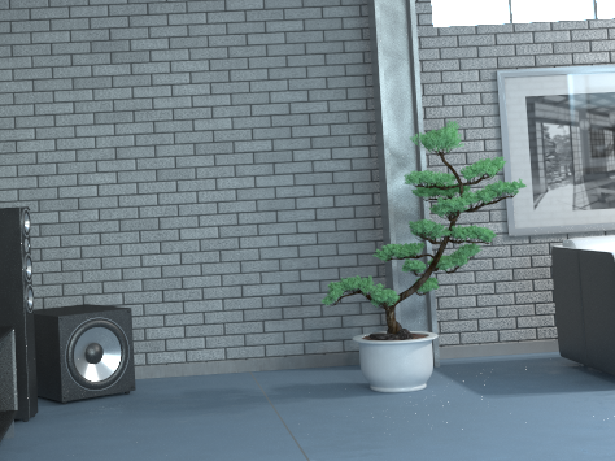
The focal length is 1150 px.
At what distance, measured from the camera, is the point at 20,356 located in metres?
5.60

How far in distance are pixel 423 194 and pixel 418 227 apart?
220 millimetres

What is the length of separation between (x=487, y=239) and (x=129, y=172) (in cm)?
218

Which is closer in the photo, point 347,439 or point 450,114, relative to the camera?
point 347,439

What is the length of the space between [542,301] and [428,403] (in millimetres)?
1779

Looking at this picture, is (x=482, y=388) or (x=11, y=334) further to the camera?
(x=482, y=388)

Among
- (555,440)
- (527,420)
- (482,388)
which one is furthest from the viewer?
(482,388)

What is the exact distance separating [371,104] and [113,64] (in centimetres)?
158

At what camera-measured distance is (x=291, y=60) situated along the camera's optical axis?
6.94 m

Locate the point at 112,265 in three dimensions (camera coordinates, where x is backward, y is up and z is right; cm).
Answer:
(-681, -21, -116)

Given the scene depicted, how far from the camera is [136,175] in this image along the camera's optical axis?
682 centimetres

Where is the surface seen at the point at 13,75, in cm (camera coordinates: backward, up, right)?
(-670, 91, -175)

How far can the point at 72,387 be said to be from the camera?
6.07m

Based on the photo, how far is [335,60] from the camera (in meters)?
6.98

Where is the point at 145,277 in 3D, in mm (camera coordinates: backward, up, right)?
(-6841, -278, -961)

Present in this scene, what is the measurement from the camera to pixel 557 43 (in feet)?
23.5

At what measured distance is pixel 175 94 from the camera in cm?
684

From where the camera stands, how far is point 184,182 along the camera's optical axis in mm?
6861

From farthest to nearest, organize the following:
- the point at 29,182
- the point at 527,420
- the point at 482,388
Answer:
the point at 29,182 → the point at 482,388 → the point at 527,420

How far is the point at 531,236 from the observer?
7174 millimetres

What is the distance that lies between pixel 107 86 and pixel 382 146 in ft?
5.49

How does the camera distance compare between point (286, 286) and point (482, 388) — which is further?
point (286, 286)

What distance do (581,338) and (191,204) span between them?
2.32 m
